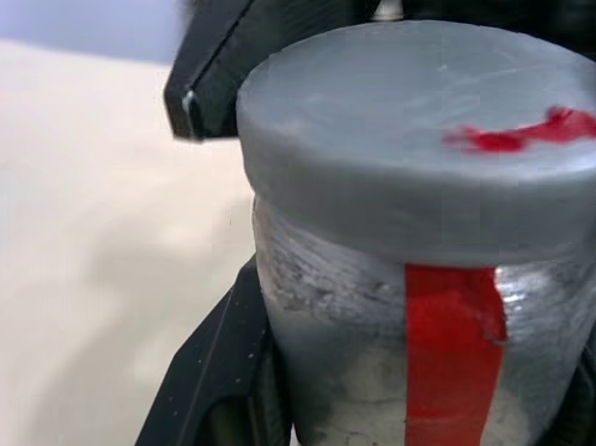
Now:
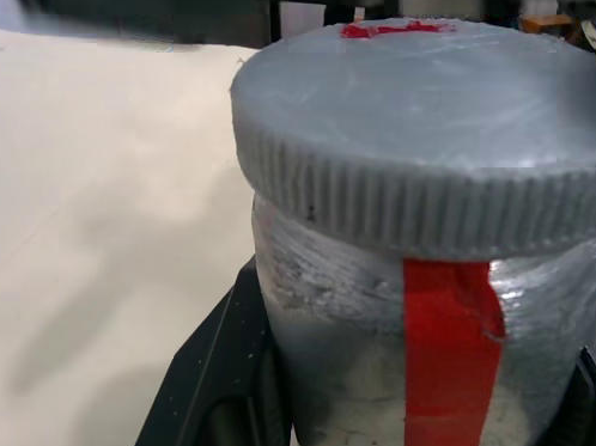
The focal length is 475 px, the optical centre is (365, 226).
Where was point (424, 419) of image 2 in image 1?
on the gripper
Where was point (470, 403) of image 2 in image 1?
on the gripper
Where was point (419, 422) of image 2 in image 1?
on the gripper
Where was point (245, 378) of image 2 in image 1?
on the gripper
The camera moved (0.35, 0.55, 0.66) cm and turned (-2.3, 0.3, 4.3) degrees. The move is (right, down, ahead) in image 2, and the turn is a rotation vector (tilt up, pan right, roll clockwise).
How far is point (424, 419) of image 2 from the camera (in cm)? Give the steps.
In image 1: it moves with the camera, so can't triangulate
Estimated depth ≈ 5.9 cm
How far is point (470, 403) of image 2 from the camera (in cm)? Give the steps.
In image 1: it moves with the camera, so can't triangulate
Estimated depth ≈ 5.8 cm
